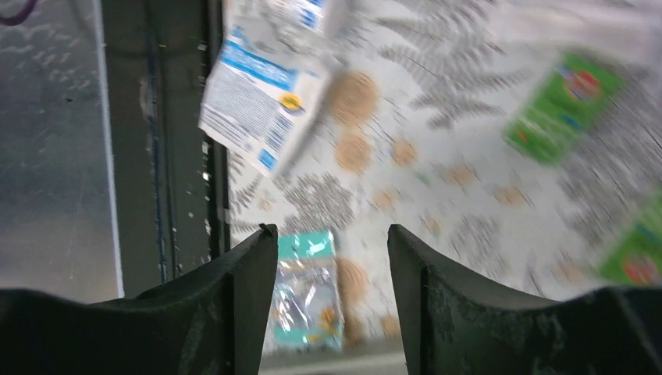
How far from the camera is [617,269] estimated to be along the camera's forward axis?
194mm

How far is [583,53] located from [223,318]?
238 mm

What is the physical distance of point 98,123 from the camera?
1.139 ft

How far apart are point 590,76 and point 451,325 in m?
0.20

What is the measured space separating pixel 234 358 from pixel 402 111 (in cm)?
20.2

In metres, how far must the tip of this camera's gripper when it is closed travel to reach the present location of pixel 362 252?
0.13

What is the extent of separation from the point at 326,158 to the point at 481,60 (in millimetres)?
129

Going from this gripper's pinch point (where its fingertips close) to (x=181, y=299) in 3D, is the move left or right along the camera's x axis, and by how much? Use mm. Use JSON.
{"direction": "left", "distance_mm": 31}

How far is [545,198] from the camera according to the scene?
0.22 metres

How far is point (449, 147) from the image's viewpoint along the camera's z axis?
0.778 ft

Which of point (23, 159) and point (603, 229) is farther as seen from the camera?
point (23, 159)

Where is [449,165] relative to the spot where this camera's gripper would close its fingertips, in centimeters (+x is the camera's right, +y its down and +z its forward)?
(8.2, -3.7, 9.0)

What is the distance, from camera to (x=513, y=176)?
226 millimetres

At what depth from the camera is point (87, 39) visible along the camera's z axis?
1.105ft

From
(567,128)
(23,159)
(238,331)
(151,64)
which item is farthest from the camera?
(23,159)

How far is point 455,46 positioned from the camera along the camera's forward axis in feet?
0.74

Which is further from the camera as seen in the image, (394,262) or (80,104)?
(80,104)

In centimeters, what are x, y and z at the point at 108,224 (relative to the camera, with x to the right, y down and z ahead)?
(-24.5, 3.6, 36.3)

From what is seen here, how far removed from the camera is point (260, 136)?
0.886ft

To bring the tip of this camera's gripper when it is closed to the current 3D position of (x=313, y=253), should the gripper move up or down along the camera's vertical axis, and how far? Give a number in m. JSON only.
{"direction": "down", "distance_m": 0.033}

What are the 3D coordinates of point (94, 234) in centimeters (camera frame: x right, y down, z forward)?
(-26.7, 4.8, 37.3)

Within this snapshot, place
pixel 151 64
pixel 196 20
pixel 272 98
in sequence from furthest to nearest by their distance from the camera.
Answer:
pixel 151 64 > pixel 196 20 > pixel 272 98

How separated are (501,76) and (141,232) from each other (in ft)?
1.16

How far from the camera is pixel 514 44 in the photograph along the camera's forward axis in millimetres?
212

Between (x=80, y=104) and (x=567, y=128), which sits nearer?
(x=567, y=128)

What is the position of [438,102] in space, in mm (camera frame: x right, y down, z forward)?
(73, -62, 236)

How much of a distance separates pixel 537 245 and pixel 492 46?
136mm
